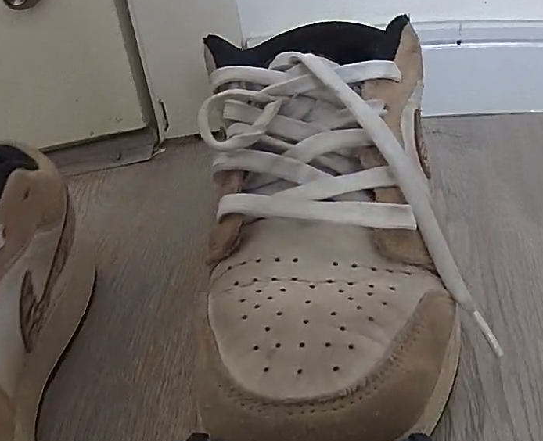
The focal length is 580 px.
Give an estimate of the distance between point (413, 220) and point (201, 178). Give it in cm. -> 23.1 cm
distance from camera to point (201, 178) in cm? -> 36.5 cm
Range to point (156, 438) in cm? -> 20.0 cm
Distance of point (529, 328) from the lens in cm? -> 21.3 cm
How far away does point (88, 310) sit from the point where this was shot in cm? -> 27.3 cm
